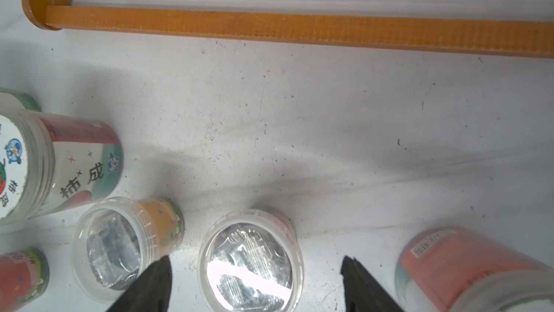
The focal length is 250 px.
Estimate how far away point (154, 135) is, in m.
0.248
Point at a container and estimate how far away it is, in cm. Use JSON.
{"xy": [39, 163], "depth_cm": 18.2}
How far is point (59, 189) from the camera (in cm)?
20.0
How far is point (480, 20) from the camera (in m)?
0.175
